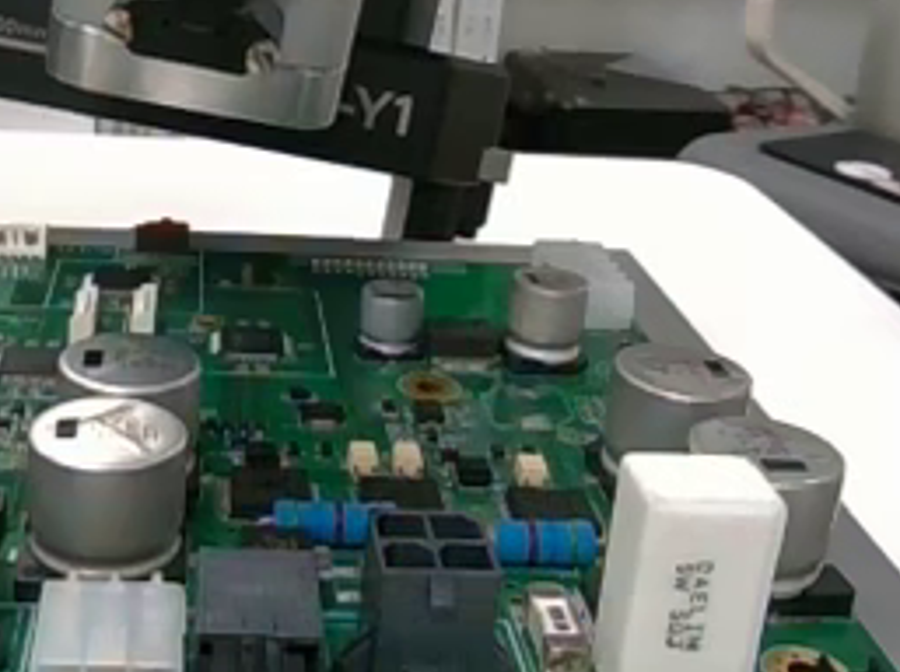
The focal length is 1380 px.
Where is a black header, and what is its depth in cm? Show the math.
Location: (253, 610)
Endpoints: (194, 598), (320, 598)
Apparent span = 320 − 194 = 126 px
Actual span ≈ 1.2 cm
Depth = focal length × actual span ÷ apparent span = 1380 × 1.2 ÷ 126 = 13.1 cm
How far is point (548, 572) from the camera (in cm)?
16.9
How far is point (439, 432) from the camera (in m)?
0.208
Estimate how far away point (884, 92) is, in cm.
203.5
